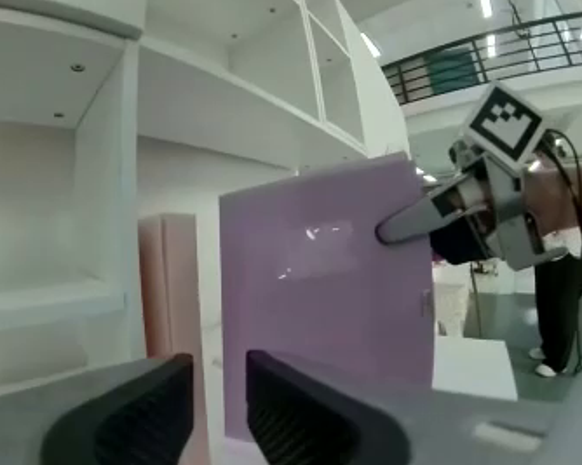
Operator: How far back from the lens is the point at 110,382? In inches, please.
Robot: Around 2.7in.
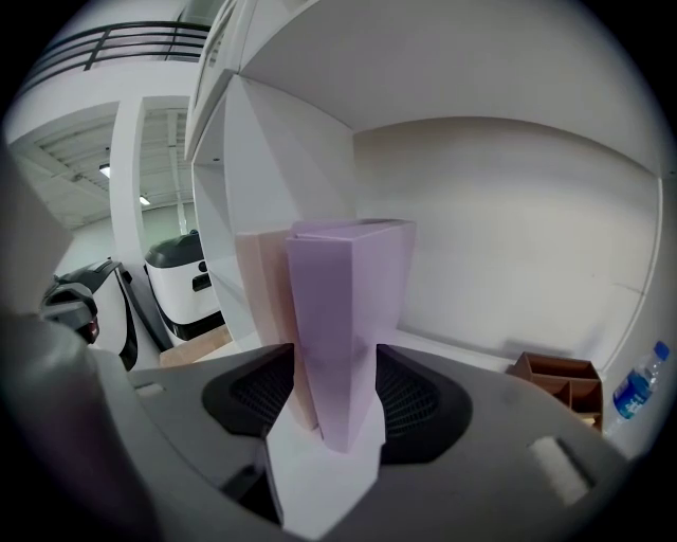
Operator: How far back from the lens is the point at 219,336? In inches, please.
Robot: Around 20.9in.
